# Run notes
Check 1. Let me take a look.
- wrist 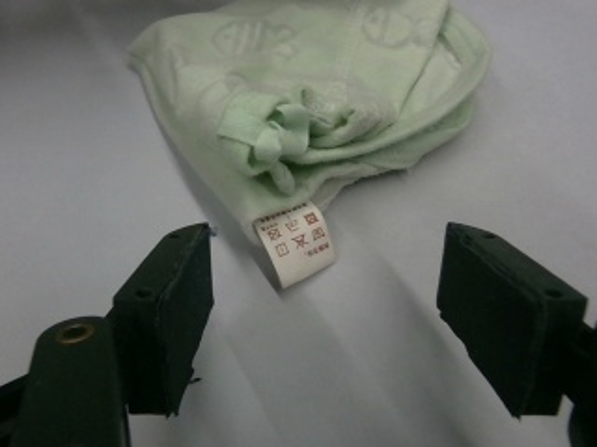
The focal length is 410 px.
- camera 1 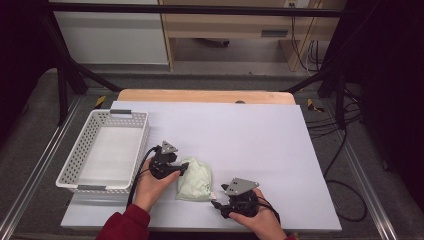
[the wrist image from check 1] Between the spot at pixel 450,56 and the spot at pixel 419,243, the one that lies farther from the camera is the spot at pixel 450,56.
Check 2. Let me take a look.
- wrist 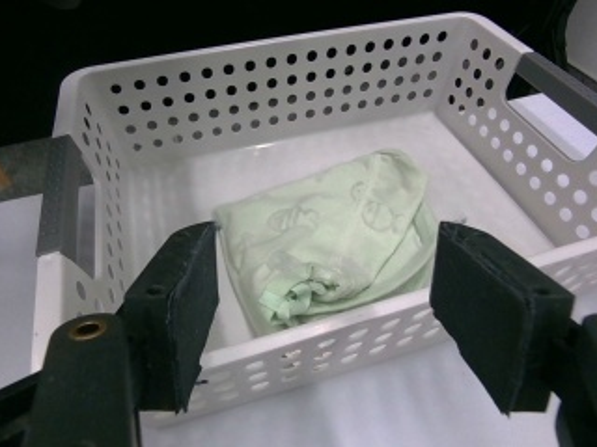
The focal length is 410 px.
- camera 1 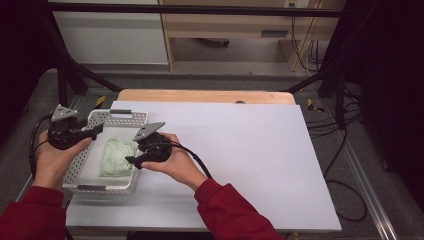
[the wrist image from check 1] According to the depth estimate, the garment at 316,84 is 5.4 in from the camera.
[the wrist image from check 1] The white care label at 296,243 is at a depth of 4.8 in.
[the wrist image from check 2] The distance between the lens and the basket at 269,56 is 10.9 in.
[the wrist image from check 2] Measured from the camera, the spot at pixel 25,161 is 51.9 in away.
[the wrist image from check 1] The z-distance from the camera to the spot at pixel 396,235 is 5.2 in.
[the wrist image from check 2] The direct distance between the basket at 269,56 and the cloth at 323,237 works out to 5.2 in.
